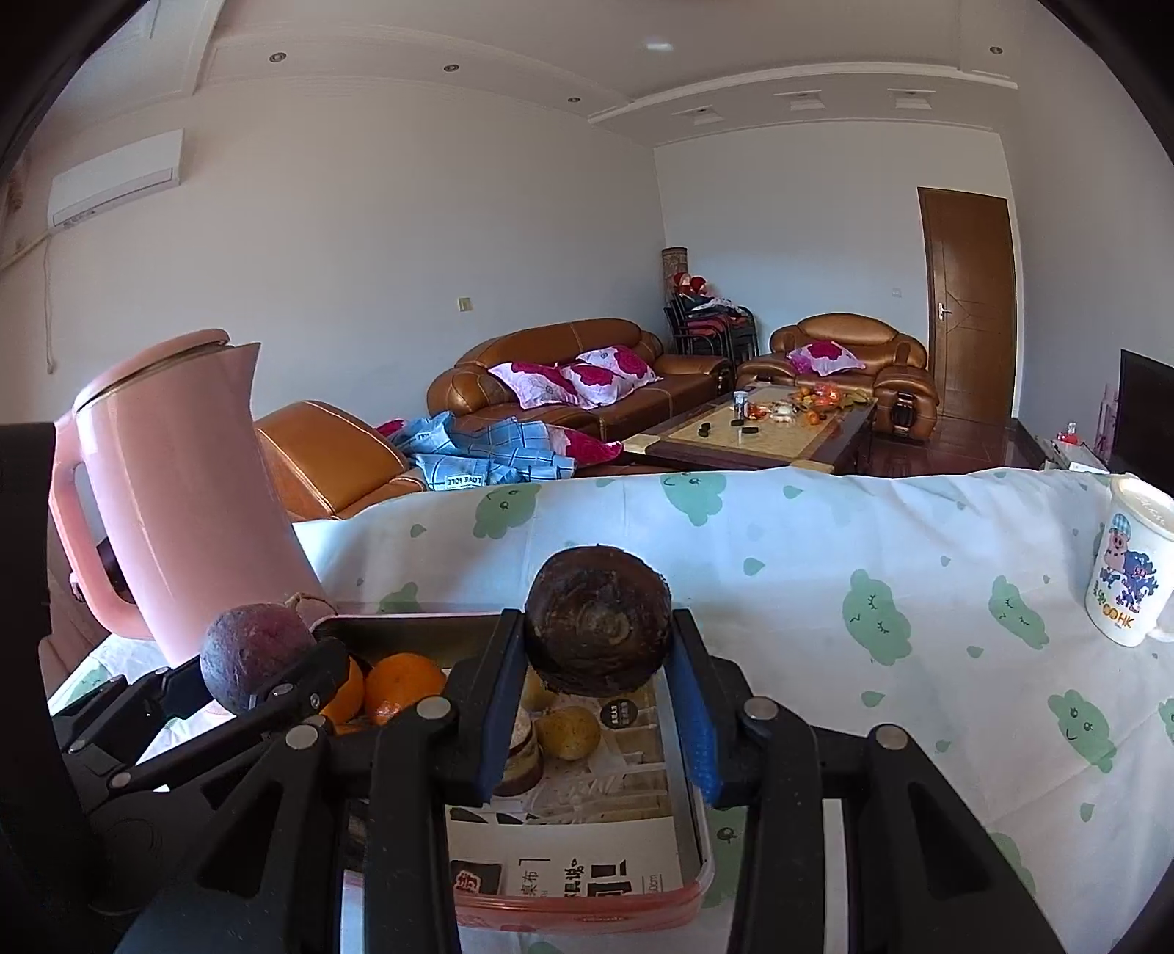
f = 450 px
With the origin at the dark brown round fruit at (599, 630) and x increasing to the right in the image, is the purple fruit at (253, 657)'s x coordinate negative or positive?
Negative.
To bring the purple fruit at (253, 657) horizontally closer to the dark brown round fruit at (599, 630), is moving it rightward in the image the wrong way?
No.
